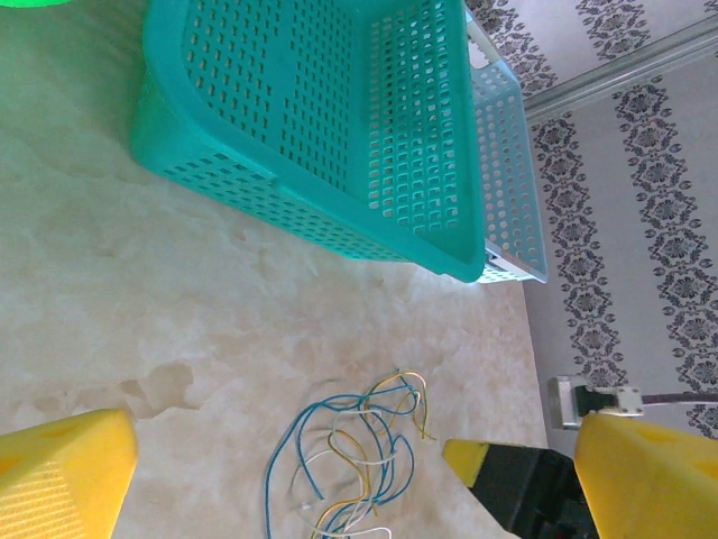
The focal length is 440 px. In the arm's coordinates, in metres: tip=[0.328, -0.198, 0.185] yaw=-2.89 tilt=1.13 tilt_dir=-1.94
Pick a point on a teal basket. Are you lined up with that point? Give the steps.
Teal basket: pixel (320, 117)
Going straight down, the gripper lands at: (55, 437)
Gap right in the image ≈ 0.139 m
Gap up in the image ≈ 0.262 m
Image right, in the arm's axes = (cos(yaw), sin(yaw)) = (cos(-2.89), sin(-2.89)) = (-0.969, -0.249)
Image up, in the arm's axes = (-sin(yaw), cos(yaw)) = (0.249, -0.969)
Move = gap right × image right + gap up × image up = 0.139 × (-0.969, -0.249) + 0.262 × (0.249, -0.969) = (-0.069, -0.288) m
New position = tip + move = (0.328, -0.198) + (-0.069, -0.288) = (0.259, -0.486) m
Distance to move = √((-0.069)² + (-0.288)²) = 0.296 m
Lined up (within 0.02 m)? 0.296 ≥ 0.02, so no
